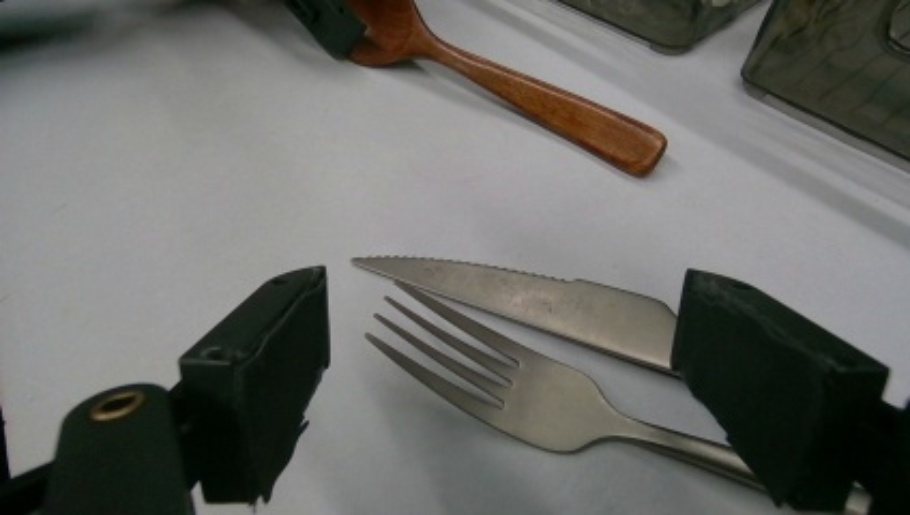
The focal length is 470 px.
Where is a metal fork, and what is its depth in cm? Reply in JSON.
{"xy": [548, 406], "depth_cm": 12.0}
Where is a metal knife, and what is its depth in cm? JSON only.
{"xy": [604, 316], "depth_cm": 13.2}
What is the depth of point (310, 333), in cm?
7.8
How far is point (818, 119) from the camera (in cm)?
16.3
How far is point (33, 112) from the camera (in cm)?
23.5
